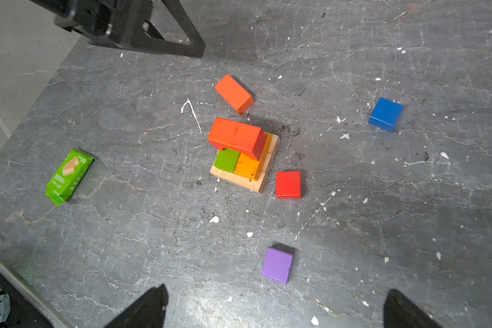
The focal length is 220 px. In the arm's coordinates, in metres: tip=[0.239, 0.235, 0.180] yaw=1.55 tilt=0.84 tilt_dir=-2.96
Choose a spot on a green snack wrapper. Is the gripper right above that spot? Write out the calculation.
Green snack wrapper: pixel (65, 181)
Going straight down, the gripper lands at: (305, 274)
Error right in the image ≈ -0.367 m
Error up in the image ≈ 0.125 m
Image right, in the arm's axes = (cos(yaw), sin(yaw)) = (cos(1.55), sin(1.55)) = (0.021, 1.000)
Image up, in the arm's axes = (-sin(yaw), cos(yaw)) = (-1.000, 0.021)
Move = error right × image right + error up × image up = -0.367 × (0.021, 1.000) + 0.125 × (-1.000, 0.021) = (-0.133, -0.364) m
Target = tip + move = (0.239, 0.235) + (-0.133, -0.364) = (0.106, -0.129) m
Length of the move = √((-0.133)² + (-0.364)²) = 0.388 m
Lined up (within 0.02 m)? 0.388 ≥ 0.02, so no
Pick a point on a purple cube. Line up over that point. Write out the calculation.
Purple cube: pixel (278, 261)
Going straight down, the gripper lands at: (305, 274)
Error right in the image ≈ -0.028 m
Error up in the image ≈ 0.013 m
Image right, in the arm's axes = (cos(yaw), sin(yaw)) = (cos(1.55), sin(1.55)) = (0.021, 1.000)
Image up, in the arm's axes = (-sin(yaw), cos(yaw)) = (-1.000, 0.021)
Move = error right × image right + error up × image up = -0.028 × (0.021, 1.000) + 0.013 × (-1.000, 0.021) = (-0.014, -0.028) m
Target = tip + move = (0.239, 0.235) + (-0.014, -0.028) = (0.225, 0.207) m
Length of the move = √((-0.014)² + (-0.028)²) = 0.031 m
Lined up before moving (within 0.02 m)? 0.031 ≥ 0.02, so no
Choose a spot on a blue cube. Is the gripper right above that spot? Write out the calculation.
Blue cube: pixel (386, 111)
Going straight down, the gripper lands at: (305, 274)
Error right in the image ≈ 0.109 m
Error up in the image ≈ 0.172 m
Image right, in the arm's axes = (cos(yaw), sin(yaw)) = (cos(1.55), sin(1.55)) = (0.021, 1.000)
Image up, in the arm's axes = (-sin(yaw), cos(yaw)) = (-1.000, 0.021)
Move = error right × image right + error up × image up = 0.109 × (0.021, 1.000) + 0.172 × (-1.000, 0.021) = (-0.170, 0.113) m
Target = tip + move = (0.239, 0.235) + (-0.170, 0.113) = (0.069, 0.348) m
Length of the move = √((-0.170)² + 0.113²) = 0.204 m
Lined up (within 0.02 m)? 0.204 ≥ 0.02, so no
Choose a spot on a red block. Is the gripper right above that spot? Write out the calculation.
Red block: pixel (233, 135)
Going straight down, the gripper lands at: (305, 274)
Error right in the image ≈ -0.069 m
Error up in the image ≈ 0.141 m
Image right, in the arm's axes = (cos(yaw), sin(yaw)) = (cos(1.55), sin(1.55)) = (0.021, 1.000)
Image up, in the arm's axes = (-sin(yaw), cos(yaw)) = (-1.000, 0.021)
Move = error right × image right + error up × image up = -0.069 × (0.021, 1.000) + 0.141 × (-1.000, 0.021) = (-0.142, -0.066) m
Target = tip + move = (0.239, 0.235) + (-0.142, -0.066) = (0.097, 0.169) m
Length of the move = √((-0.142)² + (-0.066)²) = 0.157 m
Lined up (within 0.02 m)? 0.157 ≥ 0.02, so no
